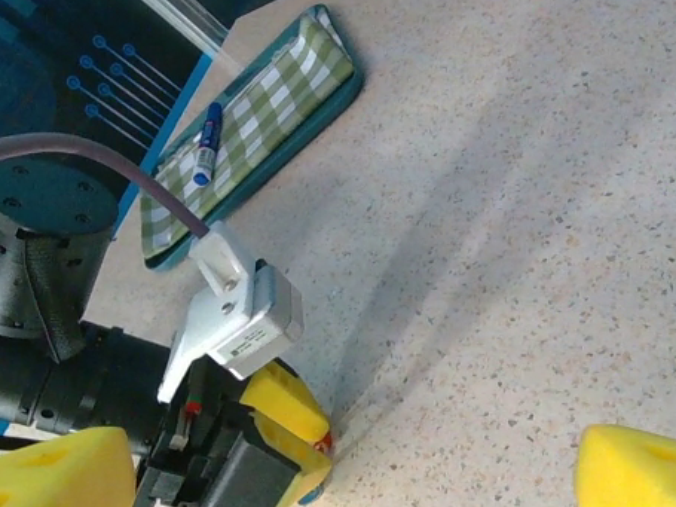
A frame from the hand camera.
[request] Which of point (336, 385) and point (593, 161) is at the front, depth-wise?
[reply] point (593, 161)
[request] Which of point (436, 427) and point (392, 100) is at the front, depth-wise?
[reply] point (436, 427)
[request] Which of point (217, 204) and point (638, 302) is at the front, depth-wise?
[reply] point (638, 302)
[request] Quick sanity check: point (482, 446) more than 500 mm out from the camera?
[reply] nope
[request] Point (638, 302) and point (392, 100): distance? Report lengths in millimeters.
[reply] 280
